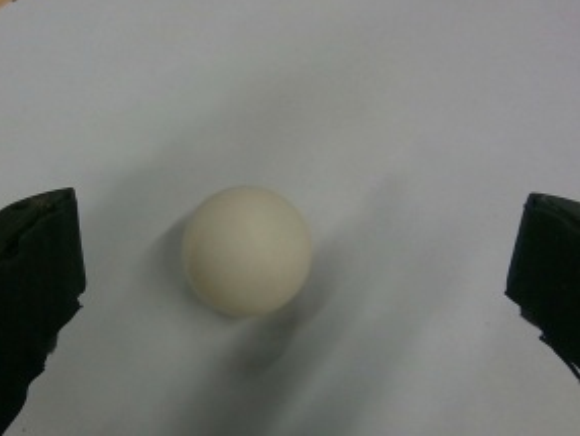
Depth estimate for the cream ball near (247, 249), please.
Somewhere near 124 mm.
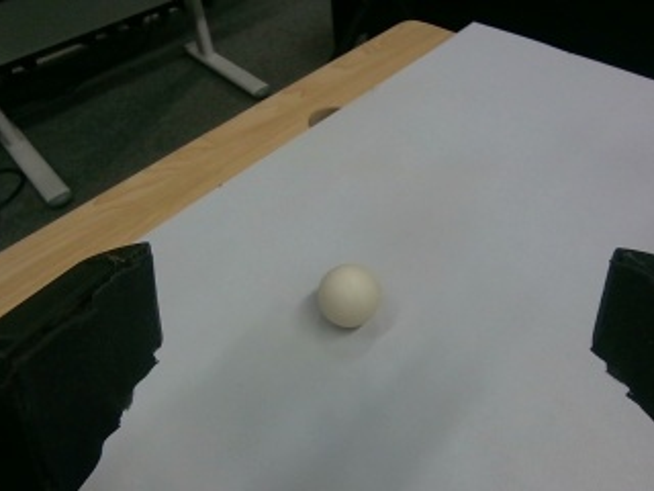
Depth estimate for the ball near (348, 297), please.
Somewhere near 271 mm.
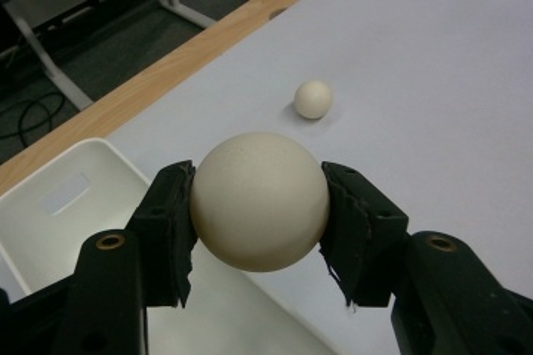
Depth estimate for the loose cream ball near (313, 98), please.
Somewhere near 328 mm.
